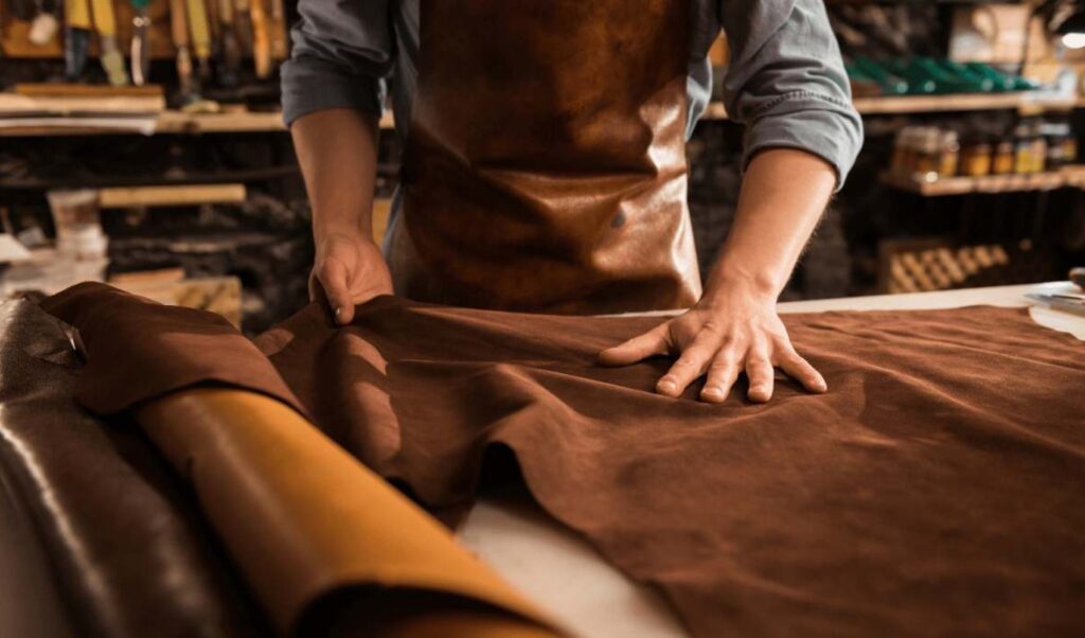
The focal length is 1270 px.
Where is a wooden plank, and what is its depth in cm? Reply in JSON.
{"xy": [172, 195], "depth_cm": 234.9}
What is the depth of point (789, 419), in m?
0.895
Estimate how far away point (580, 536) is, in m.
0.793
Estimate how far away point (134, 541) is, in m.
0.730
